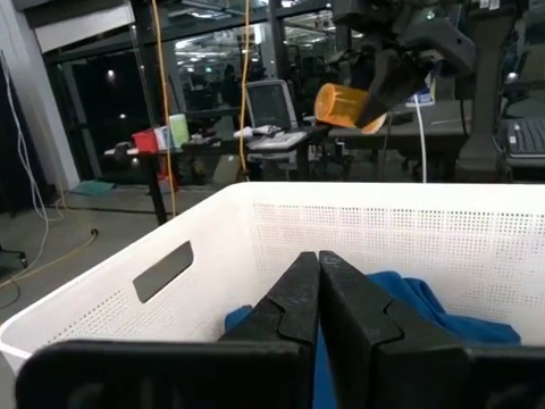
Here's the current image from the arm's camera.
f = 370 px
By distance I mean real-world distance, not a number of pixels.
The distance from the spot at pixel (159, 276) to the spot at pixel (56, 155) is 4.3 meters.
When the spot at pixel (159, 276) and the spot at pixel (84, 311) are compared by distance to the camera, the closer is the spot at pixel (84, 311).
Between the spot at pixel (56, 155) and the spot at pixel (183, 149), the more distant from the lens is the spot at pixel (56, 155).
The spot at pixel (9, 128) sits 3.5 meters from the camera.
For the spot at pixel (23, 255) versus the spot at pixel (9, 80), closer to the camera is the spot at pixel (23, 255).
